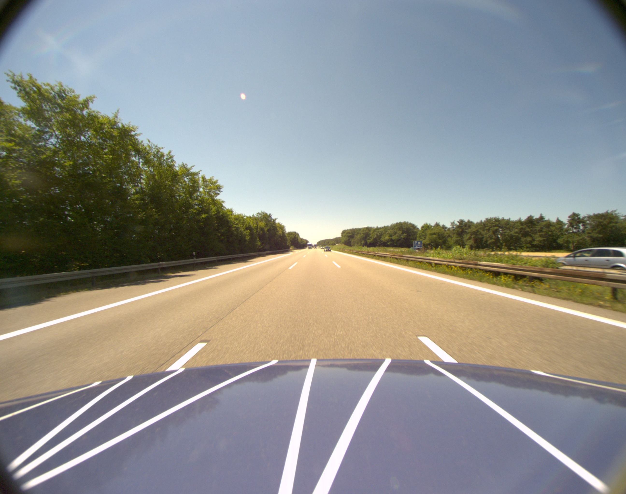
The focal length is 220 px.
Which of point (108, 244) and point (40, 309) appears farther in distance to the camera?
point (108, 244)

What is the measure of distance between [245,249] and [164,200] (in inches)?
651

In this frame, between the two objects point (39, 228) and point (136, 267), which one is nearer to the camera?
point (39, 228)

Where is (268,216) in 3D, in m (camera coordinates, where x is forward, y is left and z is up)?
(50.94, 10.60, 7.55)

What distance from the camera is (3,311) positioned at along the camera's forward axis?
21.0ft

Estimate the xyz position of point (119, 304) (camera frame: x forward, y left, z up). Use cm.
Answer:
(689, 610, -172)

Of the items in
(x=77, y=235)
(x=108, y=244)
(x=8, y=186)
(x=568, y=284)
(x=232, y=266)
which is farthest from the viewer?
(x=232, y=266)

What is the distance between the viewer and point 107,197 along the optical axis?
489 inches

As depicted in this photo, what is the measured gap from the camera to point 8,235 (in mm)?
8660

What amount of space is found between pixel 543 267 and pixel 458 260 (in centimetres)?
298

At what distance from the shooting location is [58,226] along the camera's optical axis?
967 centimetres

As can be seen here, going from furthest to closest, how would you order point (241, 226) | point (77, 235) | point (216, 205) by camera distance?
1. point (241, 226)
2. point (216, 205)
3. point (77, 235)

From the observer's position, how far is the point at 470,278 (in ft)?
29.3

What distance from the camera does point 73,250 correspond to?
1101cm

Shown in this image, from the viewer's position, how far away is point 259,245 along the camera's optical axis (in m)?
44.3

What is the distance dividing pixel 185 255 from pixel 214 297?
13400 millimetres

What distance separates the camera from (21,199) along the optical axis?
8.82 m

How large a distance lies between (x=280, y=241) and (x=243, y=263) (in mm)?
45825

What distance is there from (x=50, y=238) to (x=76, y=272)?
1.77 m

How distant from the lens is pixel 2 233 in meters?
8.11

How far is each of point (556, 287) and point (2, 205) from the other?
758 inches

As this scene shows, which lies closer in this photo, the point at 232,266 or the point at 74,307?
the point at 74,307

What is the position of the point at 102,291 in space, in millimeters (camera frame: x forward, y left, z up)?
(9151, 8809, -1754)
